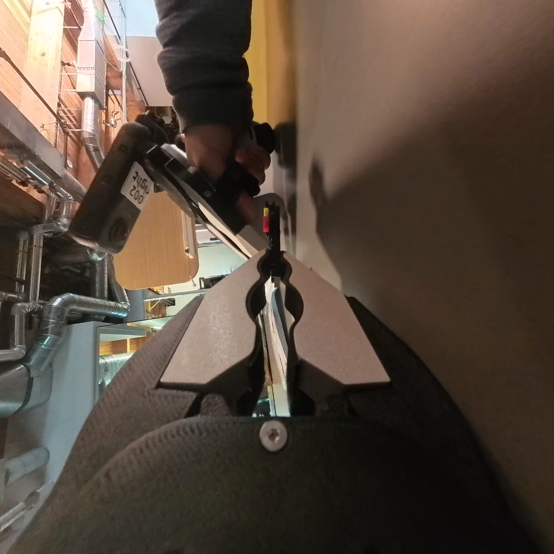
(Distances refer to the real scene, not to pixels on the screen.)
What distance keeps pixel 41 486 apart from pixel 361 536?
3565 mm

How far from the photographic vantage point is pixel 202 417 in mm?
56

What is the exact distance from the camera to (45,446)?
2279 millimetres

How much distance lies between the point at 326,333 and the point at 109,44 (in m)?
7.346

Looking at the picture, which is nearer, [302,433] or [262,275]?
[302,433]

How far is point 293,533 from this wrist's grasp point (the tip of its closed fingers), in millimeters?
128

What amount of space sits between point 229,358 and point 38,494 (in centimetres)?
343.8

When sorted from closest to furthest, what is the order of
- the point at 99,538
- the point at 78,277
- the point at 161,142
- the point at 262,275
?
the point at 99,538 → the point at 262,275 → the point at 161,142 → the point at 78,277

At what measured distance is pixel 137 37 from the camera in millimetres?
4900

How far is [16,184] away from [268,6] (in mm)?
3827

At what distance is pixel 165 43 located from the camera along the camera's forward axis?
0.546ft

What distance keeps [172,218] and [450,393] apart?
0.657 metres

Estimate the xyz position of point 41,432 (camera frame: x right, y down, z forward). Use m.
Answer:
(-2.346, 1.551, 2.312)

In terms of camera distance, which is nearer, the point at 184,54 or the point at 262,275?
the point at 262,275

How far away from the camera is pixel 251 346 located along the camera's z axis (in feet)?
0.244

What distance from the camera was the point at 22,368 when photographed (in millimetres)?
2155

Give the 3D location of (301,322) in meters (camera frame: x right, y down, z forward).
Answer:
(0.009, 0.016, 0.084)

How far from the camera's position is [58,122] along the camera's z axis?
3.393m

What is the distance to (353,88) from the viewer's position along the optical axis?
0.090 metres

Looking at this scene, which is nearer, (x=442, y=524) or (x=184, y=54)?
(x=442, y=524)

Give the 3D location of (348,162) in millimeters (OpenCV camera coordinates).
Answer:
(31, -49, 100)

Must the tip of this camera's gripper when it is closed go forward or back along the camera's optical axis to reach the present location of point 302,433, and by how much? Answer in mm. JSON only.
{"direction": "back", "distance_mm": 102}

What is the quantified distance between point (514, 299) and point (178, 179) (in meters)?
0.198

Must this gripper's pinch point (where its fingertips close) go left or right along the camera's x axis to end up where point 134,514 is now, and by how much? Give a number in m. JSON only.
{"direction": "left", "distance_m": 0.025}

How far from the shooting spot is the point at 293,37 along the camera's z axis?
0.148 metres

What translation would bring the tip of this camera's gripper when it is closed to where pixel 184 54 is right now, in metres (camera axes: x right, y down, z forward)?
(-0.066, -0.144, 0.014)

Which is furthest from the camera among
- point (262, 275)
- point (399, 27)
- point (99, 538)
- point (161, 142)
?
point (161, 142)
